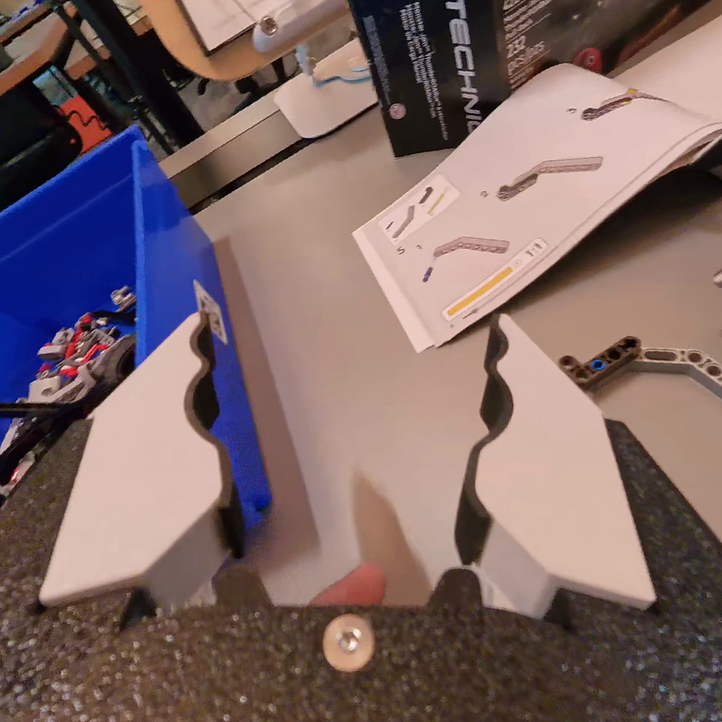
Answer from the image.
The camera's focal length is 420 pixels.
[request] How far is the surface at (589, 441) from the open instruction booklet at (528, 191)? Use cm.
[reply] Roughly 19.3cm in a straight line.
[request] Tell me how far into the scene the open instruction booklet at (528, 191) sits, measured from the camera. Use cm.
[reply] Maybe 23.6cm.
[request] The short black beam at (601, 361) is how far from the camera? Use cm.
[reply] Around 17.8cm.
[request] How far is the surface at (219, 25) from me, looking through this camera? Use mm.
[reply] Approximately 304mm.
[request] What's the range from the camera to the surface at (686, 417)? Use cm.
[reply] Approximately 17.0cm.
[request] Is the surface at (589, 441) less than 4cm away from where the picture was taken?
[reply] No
